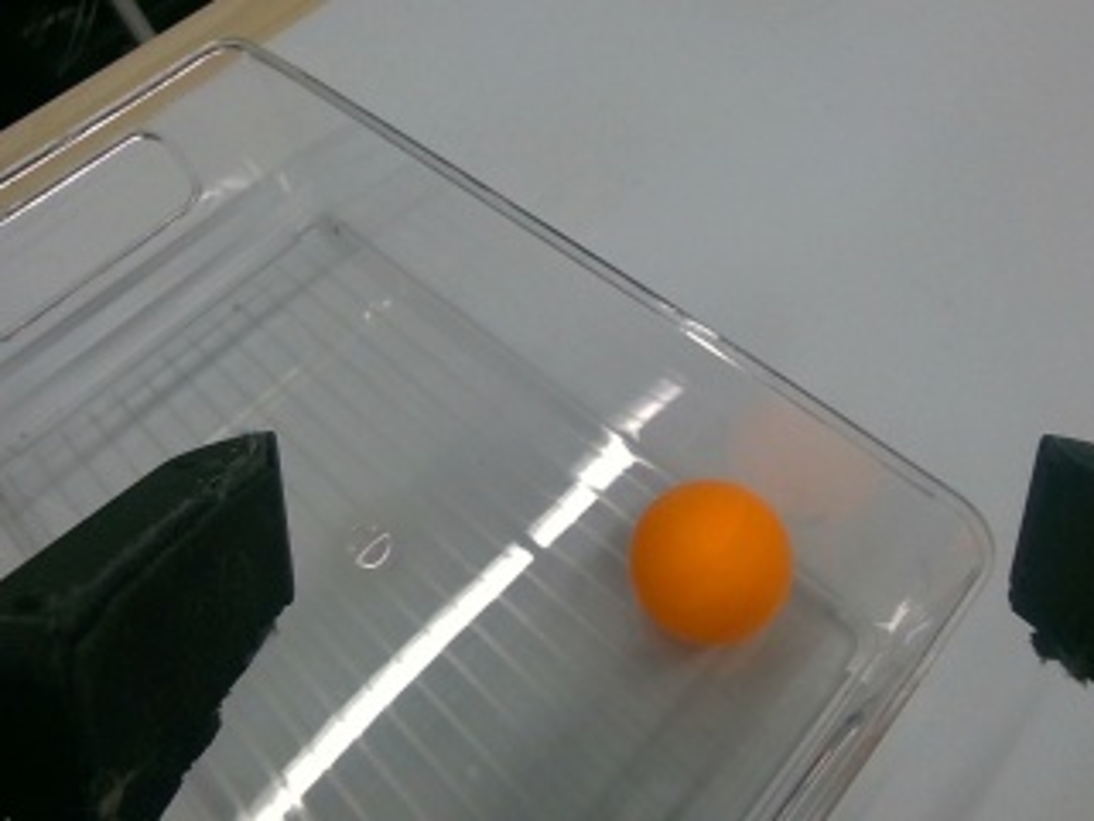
How wide does the orange ball near x=712, y=542 measure? A rough figure will do. About 4 centimeters.
farther from camera: the tray near x=244, y=271 or the orange ball near x=712, y=542? The tray.
